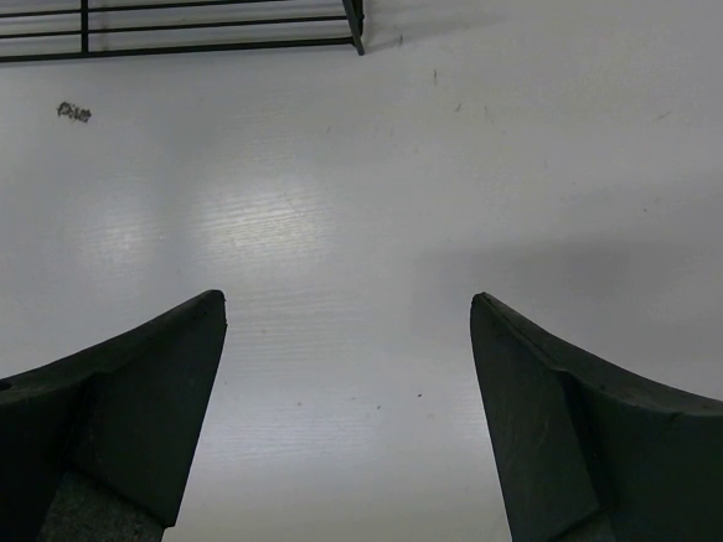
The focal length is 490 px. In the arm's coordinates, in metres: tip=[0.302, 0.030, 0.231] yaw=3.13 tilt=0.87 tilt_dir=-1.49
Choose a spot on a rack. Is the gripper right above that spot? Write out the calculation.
Rack: at (84, 3)
Going straight down, the gripper lands at: (391, 264)
Error right in the picture ≈ -0.236 m
Error up in the picture ≈ 0.202 m
Picture right, in the arm's axes = (cos(yaw), sin(yaw)) = (cos(3.13), sin(3.13)) = (-1.000, 0.012)
Picture up, in the arm's axes = (-sin(yaw), cos(yaw)) = (-0.012, -1.000)
Move = error right × picture right + error up × picture up = -0.236 × (-1.000, 0.012) + 0.202 × (-0.012, -1.000) = (0.234, -0.205) m
Target = tip + move = (0.302, 0.030) + (0.234, -0.205) = (0.536, -0.175) m
Length of the move = √(0.234² + (-0.205)²) = 0.311 m
Lined up (within 0.02 m)? 0.311 ≥ 0.02, so no
